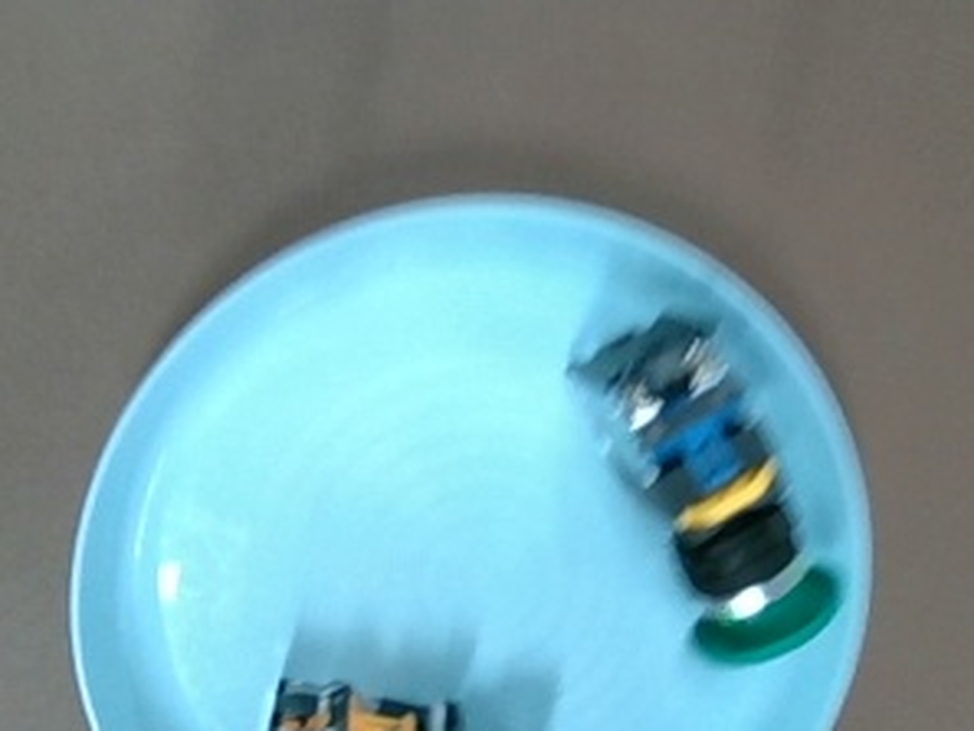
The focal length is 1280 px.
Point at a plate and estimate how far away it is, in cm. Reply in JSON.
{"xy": [345, 467], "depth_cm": 29.9}
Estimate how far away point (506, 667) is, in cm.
31.5
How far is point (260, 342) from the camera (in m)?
0.286
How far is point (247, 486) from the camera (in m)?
0.295
